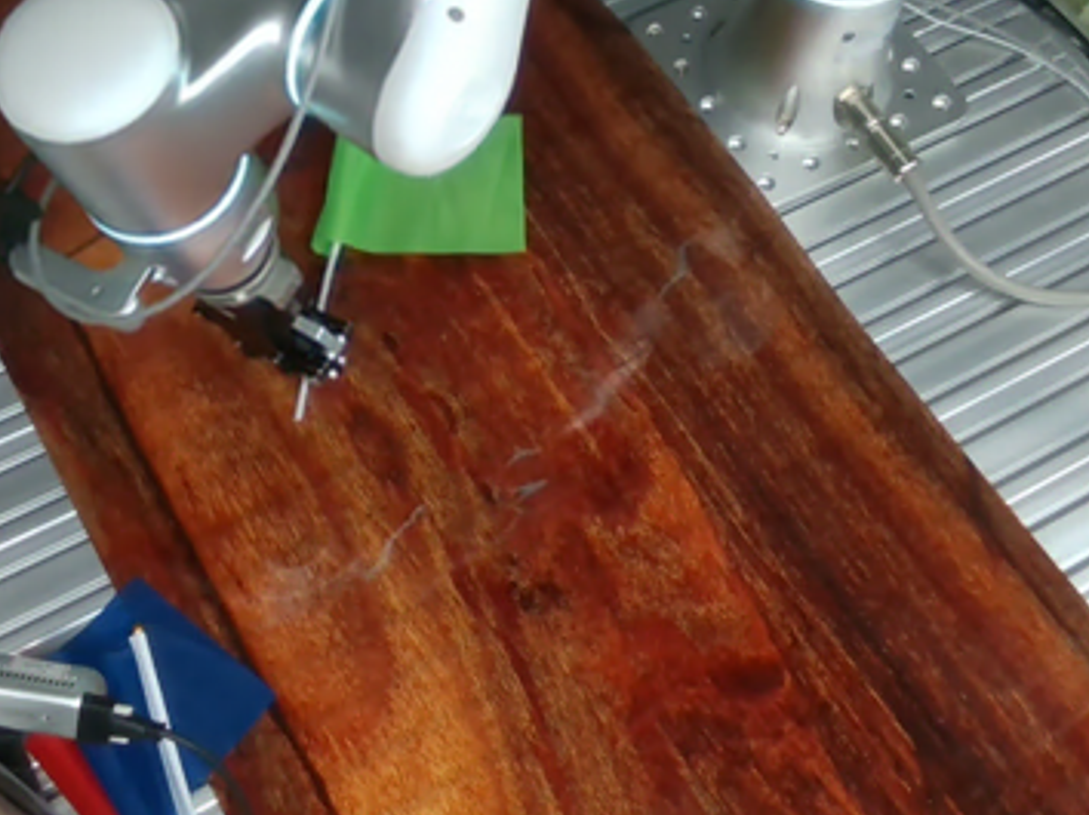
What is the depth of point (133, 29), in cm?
66.2
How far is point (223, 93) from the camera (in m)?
0.718
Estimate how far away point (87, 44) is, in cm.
65.3
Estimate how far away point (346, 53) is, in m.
0.700
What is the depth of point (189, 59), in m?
0.692
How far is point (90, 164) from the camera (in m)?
0.707
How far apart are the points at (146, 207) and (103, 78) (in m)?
0.106
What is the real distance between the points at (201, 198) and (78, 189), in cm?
6.6
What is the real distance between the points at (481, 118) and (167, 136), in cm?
16.0
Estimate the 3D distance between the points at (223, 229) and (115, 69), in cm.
16.0
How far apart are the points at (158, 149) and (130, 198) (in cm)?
3.9
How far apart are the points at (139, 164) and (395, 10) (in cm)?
15.2
